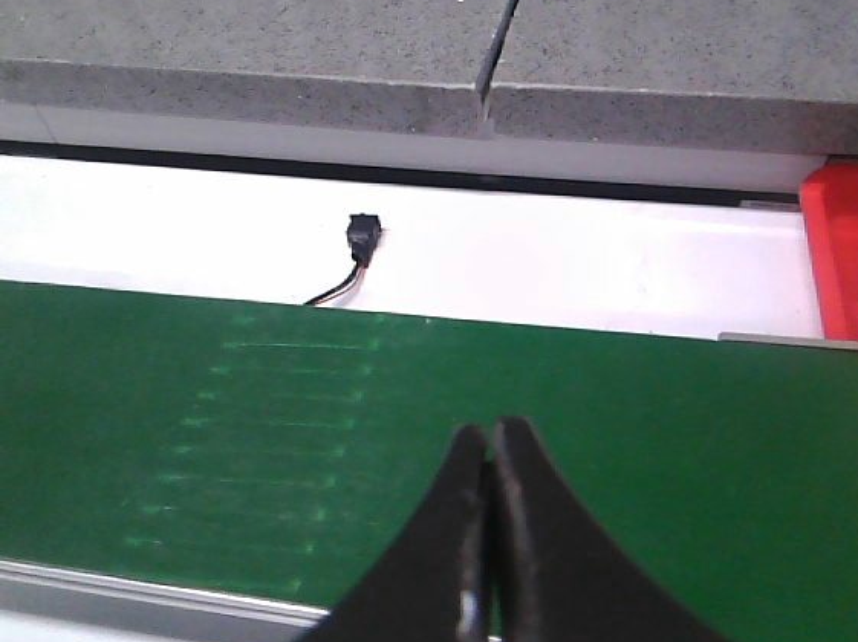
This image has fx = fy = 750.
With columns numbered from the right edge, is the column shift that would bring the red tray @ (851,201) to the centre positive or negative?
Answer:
positive
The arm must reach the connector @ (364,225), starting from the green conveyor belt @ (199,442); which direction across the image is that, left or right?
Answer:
right
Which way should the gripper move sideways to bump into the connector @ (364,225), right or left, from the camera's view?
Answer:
left
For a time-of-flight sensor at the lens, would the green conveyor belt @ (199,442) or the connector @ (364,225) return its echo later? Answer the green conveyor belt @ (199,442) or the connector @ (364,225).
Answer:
the connector
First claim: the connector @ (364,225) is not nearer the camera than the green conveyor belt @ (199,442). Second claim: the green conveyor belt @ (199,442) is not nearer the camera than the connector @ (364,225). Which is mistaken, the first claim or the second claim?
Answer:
the second claim
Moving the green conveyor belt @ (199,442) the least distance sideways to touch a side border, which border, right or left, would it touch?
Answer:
left
